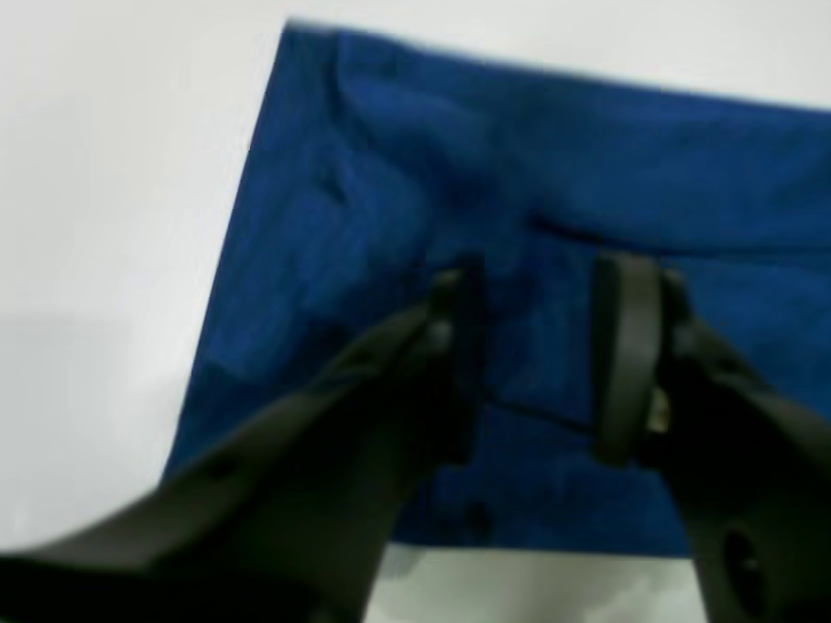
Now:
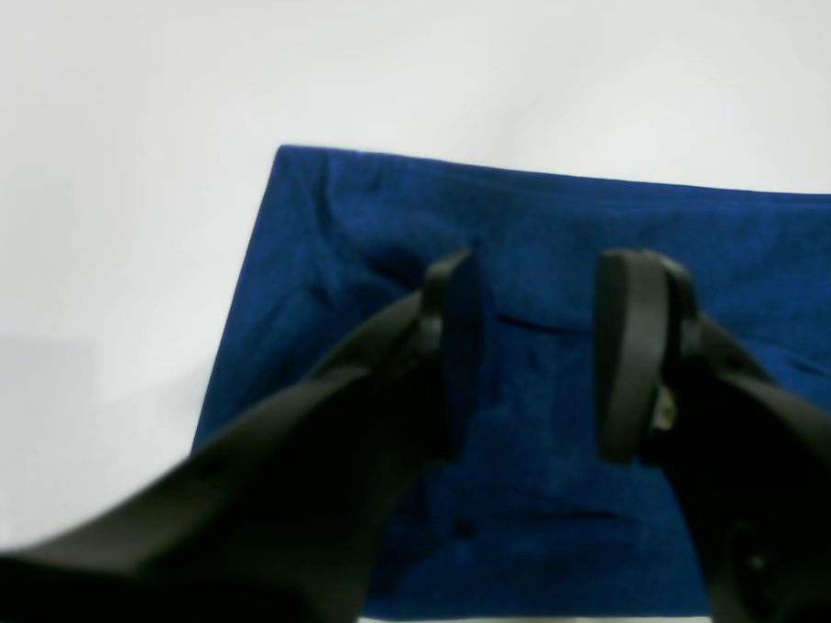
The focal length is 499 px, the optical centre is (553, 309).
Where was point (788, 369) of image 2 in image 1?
[825, 302]
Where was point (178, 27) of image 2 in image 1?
out of view
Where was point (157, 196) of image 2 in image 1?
[155, 85]
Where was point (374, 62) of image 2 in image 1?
out of view
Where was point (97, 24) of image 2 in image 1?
out of view
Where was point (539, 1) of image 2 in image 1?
out of view
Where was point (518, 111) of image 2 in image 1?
[542, 8]
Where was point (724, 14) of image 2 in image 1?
out of view
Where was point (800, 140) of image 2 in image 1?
out of view
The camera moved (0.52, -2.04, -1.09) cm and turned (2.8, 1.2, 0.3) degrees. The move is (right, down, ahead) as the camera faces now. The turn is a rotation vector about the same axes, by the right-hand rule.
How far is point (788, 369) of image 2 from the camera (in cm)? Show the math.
In image 1: (825, 302)
Lens distortion: small
Without the rotation = (825, 302) rotated by (-2.8, -1.2, -0.3) degrees = (812, 325)
Shift in y = 325 - 369 = -44 px
Pixels from centre = 325 - 309 = 16 px
Depth = (focal length * move down - pixels from centre * move ahead) / shift = (499 * (-2.04) - 16 * (-1.09)) / (-44) = (-1017.96 - (-17.44)) / (-44) = -1000.52 / (-44) = 22.7 cm
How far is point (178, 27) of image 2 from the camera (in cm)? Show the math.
In image 1: out of view, so can't triangulate
Depth: about 14.4 cm
